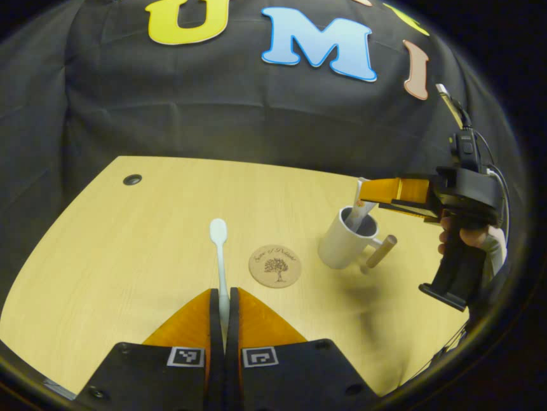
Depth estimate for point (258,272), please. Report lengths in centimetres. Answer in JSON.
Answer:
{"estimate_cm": 34.0}
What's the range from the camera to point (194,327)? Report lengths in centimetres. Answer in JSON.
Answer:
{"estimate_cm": 7.8}
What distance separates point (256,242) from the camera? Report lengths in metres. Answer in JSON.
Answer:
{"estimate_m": 0.396}
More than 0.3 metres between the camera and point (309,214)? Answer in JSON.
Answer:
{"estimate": true}
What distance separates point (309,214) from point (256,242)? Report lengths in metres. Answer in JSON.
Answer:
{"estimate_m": 0.170}
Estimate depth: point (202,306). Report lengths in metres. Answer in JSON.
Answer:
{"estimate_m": 0.103}
